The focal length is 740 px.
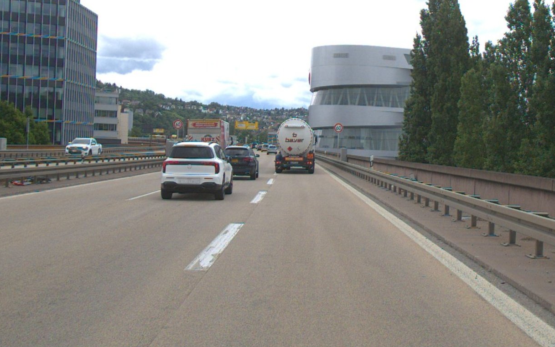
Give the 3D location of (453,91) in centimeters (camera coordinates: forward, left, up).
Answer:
(6866, -1657, 740)

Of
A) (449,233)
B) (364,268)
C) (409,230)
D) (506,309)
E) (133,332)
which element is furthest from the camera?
(409,230)

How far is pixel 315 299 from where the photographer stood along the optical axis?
7.68 meters

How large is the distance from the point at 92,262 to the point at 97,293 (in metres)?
2.26

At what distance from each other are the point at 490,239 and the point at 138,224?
6.83 meters

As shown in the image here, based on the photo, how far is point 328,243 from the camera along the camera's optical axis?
12.2m

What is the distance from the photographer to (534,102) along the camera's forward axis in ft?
132

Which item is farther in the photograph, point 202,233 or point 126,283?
point 202,233

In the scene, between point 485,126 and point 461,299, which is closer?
point 461,299

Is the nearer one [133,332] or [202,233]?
[133,332]

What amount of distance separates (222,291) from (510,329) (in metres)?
3.14

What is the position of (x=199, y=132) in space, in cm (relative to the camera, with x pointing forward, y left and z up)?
(5504, 574, 296)

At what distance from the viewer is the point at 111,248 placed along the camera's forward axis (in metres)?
11.4

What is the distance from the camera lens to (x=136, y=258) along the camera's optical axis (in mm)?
10365

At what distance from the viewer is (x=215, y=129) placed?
55.0 m

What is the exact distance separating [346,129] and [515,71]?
50.7 feet

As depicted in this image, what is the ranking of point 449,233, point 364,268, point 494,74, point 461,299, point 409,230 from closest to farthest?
point 461,299
point 364,268
point 449,233
point 409,230
point 494,74

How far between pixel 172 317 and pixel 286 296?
1.41 meters

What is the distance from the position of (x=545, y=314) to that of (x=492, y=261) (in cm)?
284

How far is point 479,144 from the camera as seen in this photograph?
59.3 m

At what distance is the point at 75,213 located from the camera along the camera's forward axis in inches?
684

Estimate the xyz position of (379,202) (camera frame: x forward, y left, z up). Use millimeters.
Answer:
(22184, -3071, -840)

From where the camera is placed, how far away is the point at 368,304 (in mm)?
7390
